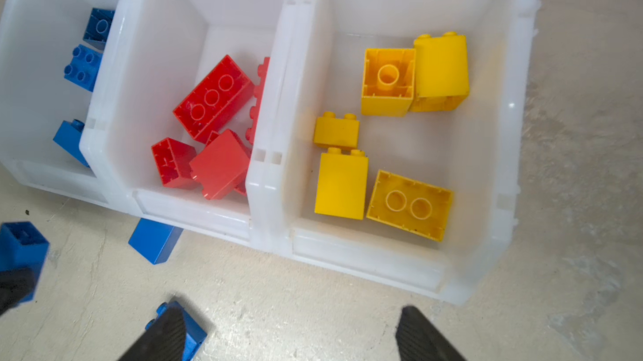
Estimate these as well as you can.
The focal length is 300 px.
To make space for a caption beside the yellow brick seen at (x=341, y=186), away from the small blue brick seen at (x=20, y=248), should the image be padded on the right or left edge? right
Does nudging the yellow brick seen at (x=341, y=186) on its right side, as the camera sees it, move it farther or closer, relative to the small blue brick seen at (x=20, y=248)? closer
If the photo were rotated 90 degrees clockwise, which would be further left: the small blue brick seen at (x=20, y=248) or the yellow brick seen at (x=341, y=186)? the small blue brick
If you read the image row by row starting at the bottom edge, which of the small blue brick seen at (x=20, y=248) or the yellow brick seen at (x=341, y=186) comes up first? the small blue brick
